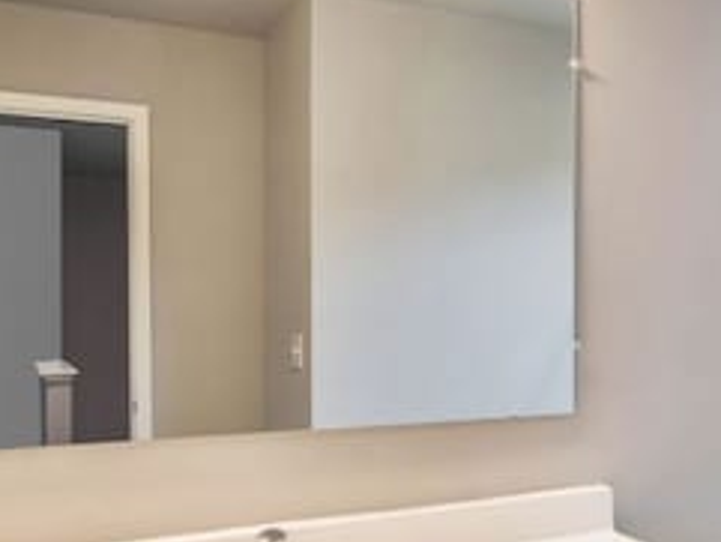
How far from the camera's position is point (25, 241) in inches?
58.9

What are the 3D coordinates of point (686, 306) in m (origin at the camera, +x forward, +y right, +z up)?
(1.91, 0.75, -0.08)

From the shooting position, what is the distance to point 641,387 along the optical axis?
1863 mm

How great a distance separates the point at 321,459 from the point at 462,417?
0.28 metres

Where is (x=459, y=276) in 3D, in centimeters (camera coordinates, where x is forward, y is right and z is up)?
(173, 20, -1)

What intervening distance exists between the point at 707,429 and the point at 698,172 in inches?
23.8

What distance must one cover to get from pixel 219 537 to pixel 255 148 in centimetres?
67

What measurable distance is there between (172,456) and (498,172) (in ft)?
2.66

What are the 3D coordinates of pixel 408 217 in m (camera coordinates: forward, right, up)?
(1.70, 0.10, 0.10)

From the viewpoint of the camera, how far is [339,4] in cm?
168

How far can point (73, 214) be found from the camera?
152 cm

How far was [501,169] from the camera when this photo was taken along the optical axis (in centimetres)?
177

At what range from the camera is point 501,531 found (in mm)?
1669

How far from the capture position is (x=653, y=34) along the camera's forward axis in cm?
191

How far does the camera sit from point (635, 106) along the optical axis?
6.17 ft

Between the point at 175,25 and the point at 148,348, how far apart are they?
54 centimetres

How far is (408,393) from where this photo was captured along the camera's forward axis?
168 cm

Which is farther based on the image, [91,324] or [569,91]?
[569,91]

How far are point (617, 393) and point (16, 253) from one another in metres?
1.17

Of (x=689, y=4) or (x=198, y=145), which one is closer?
(x=198, y=145)

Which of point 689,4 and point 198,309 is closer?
point 198,309
